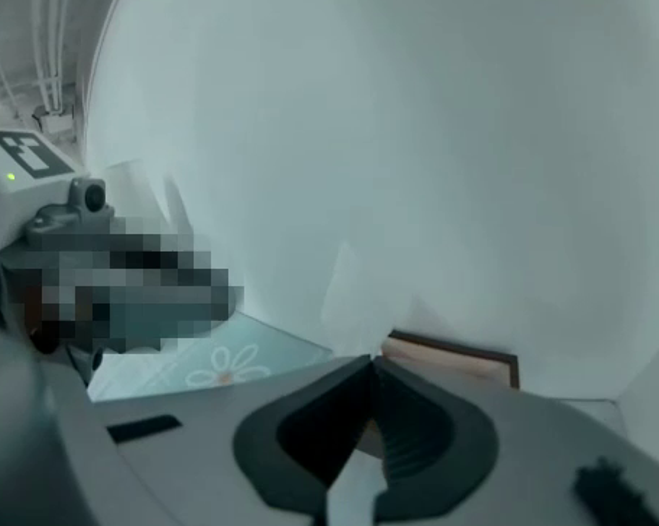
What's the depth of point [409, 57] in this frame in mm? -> 132 mm.
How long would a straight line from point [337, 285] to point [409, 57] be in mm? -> 271 mm.
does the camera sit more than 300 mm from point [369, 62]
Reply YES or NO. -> NO.
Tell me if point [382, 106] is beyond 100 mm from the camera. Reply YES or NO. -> YES.
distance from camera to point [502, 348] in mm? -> 204 mm.
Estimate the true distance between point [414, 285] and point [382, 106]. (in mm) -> 190 mm.
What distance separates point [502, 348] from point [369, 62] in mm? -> 345 mm.
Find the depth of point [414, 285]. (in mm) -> 234 mm.
